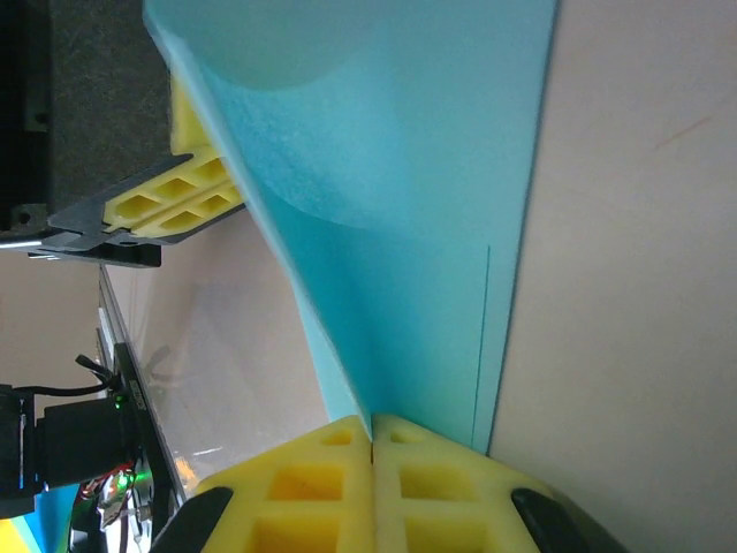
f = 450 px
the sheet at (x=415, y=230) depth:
9.1cm
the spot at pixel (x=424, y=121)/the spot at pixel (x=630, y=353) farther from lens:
the spot at pixel (x=424, y=121)
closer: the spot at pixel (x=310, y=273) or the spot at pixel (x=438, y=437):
the spot at pixel (x=438, y=437)
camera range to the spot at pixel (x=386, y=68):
8.9cm
